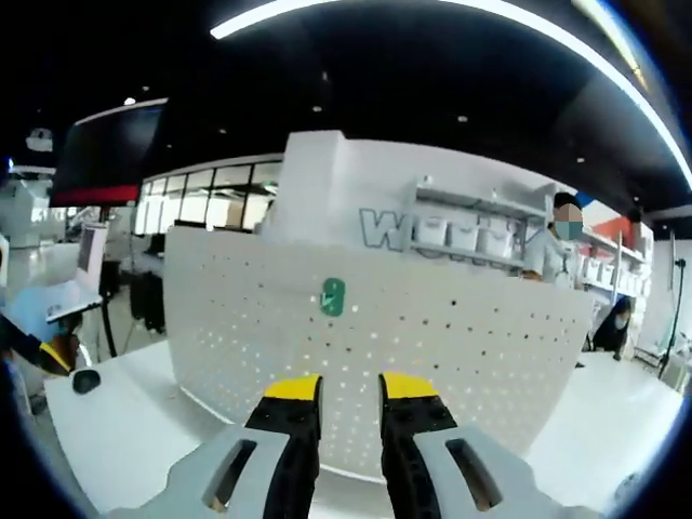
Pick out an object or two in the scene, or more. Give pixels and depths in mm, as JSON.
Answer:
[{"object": "pegboard", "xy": [454, 347], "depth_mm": 224}]

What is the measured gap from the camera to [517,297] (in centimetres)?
20.3

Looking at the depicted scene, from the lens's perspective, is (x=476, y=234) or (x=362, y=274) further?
(x=476, y=234)

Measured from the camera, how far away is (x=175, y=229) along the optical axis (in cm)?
33.3

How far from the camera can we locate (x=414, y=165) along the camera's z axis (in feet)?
8.39

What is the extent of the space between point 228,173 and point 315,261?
177.00 inches

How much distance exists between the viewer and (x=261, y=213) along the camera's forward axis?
138.77 inches

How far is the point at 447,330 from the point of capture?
0.742 ft

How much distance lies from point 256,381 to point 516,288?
14.57 inches

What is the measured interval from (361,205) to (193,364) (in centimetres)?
264.3

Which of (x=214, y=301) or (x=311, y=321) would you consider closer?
(x=311, y=321)

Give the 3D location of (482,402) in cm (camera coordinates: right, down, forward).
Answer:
(16.6, 16.9, 21.6)

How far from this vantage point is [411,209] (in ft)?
6.62

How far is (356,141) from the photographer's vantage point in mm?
2725

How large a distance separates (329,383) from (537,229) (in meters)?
3.12

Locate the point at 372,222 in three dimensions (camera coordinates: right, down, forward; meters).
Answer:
(0.269, -0.557, 2.745)

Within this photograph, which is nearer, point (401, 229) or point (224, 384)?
point (224, 384)

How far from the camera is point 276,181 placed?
11.394 ft
